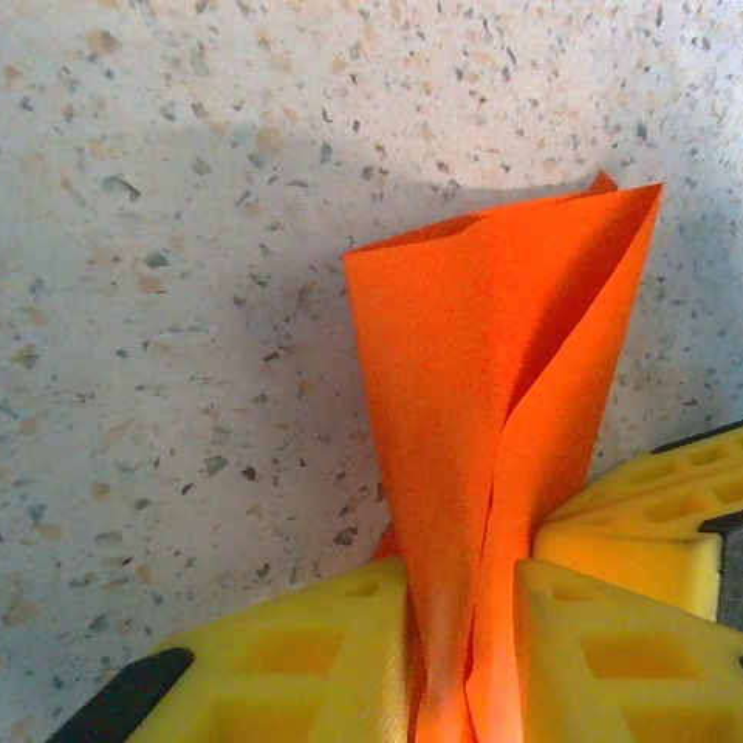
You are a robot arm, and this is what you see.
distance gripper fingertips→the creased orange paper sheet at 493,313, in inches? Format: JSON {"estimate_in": 2}
